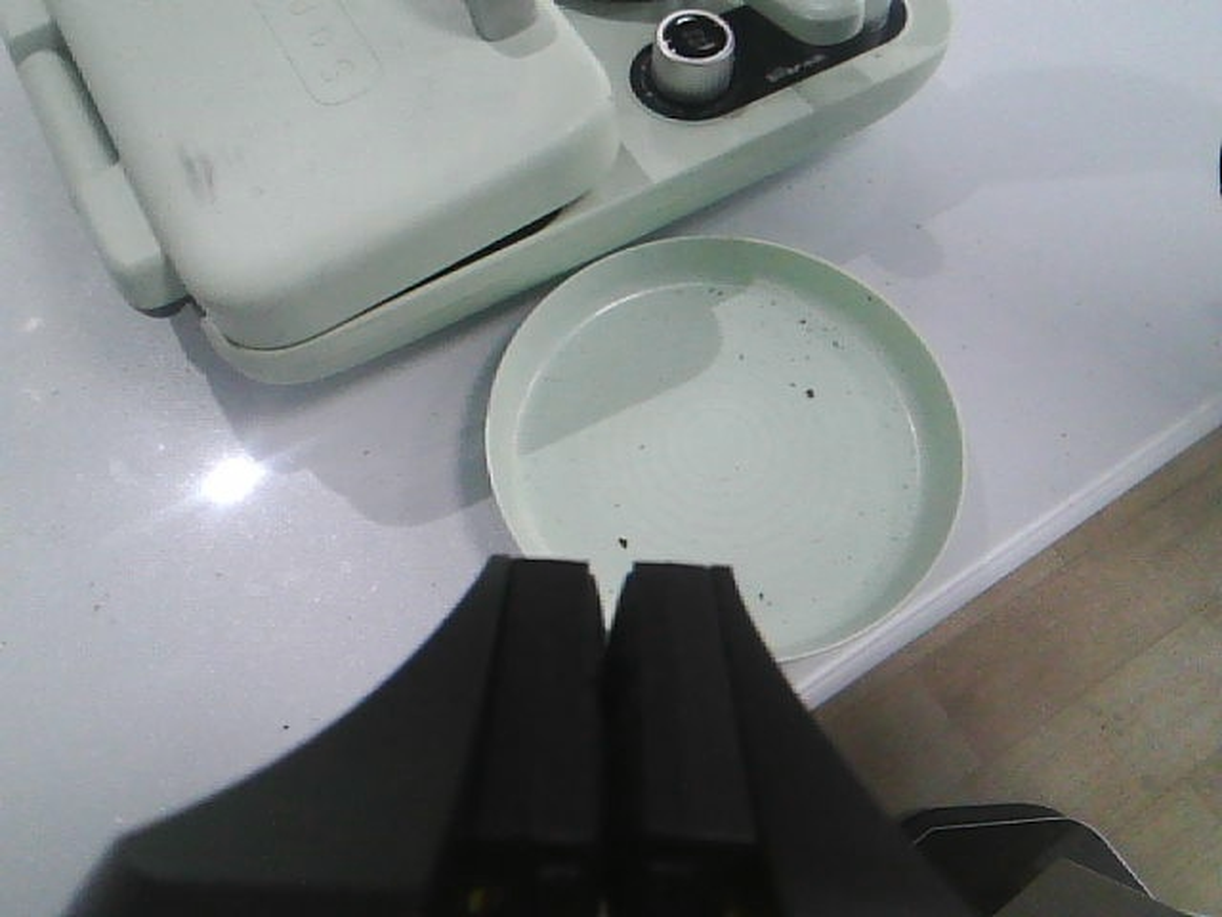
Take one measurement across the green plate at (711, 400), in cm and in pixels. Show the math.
Actual span ≈ 18.4 cm
Opposite edges: (498, 369), (958, 504)
Apparent span = √((958 − 498)² + (504 − 369)²) = 479 px
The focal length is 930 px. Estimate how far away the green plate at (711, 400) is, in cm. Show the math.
Depth = focal length × actual span / apparent span = 930 × 18.4 / 479 = 35.7 cm
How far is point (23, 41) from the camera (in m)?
0.364
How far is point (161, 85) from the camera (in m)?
0.334
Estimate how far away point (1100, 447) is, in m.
0.384
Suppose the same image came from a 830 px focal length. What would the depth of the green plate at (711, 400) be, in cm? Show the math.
Depth = focal length × actual span / apparent span = 830 × 18.4 / 479 = 31.9 cm
